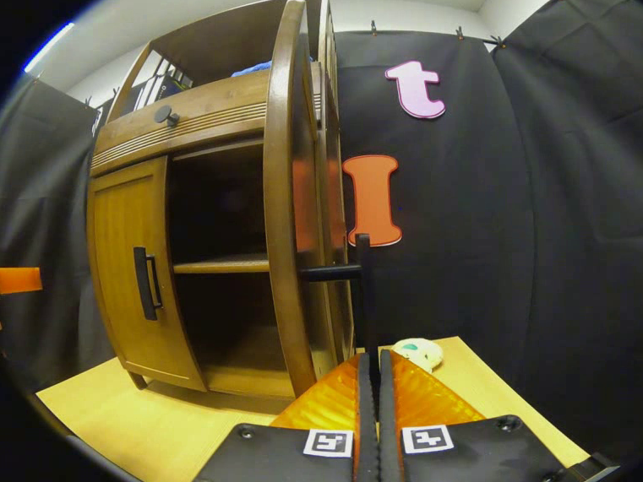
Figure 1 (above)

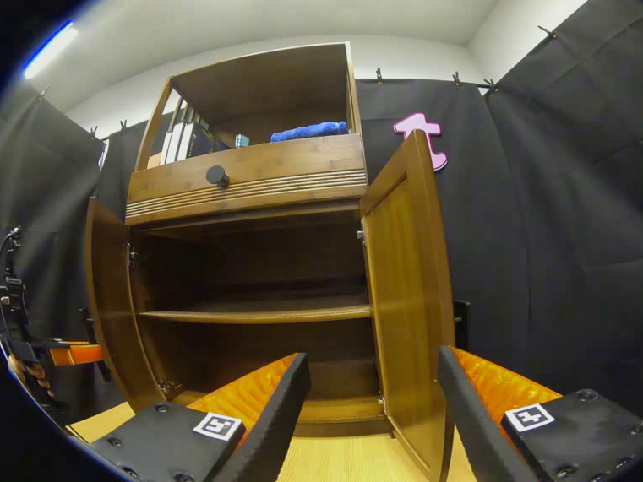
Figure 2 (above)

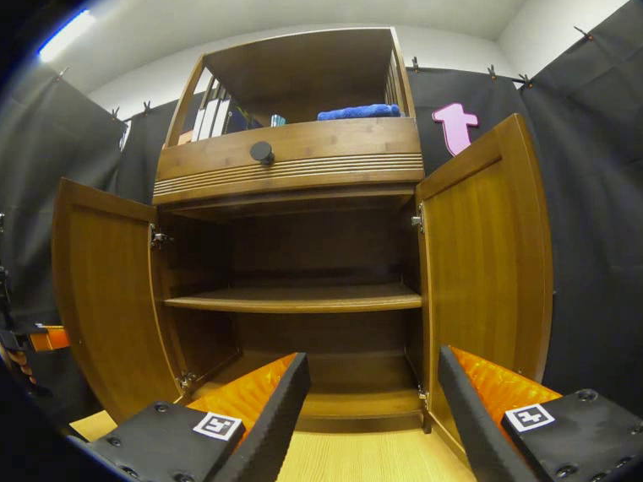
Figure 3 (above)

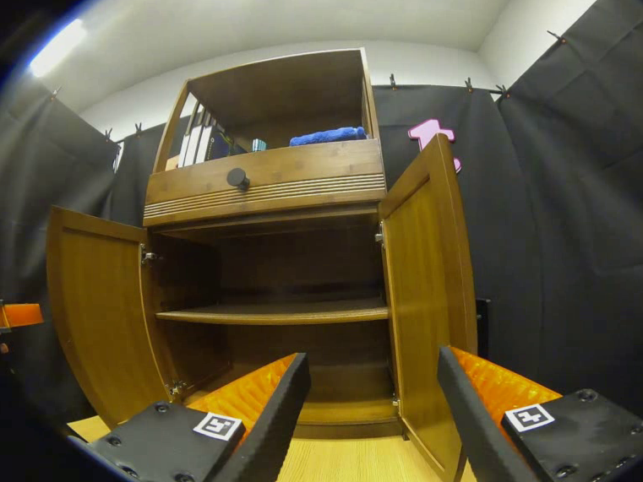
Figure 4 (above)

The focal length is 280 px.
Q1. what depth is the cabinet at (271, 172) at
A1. approx. 0.536 m

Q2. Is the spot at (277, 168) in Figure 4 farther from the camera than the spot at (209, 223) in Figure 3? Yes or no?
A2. no

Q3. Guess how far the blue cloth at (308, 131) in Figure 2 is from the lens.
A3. approx. 0.560 m

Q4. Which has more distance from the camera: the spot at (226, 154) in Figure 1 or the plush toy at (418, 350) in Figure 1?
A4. the plush toy at (418, 350) in Figure 1

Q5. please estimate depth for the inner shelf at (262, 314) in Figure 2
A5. approx. 0.530 m

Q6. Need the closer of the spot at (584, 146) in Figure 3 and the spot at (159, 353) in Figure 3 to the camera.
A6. the spot at (159, 353) in Figure 3

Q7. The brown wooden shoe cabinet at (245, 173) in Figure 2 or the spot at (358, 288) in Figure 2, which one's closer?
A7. the brown wooden shoe cabinet at (245, 173) in Figure 2

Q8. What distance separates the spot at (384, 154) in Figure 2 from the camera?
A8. approx. 0.982 m

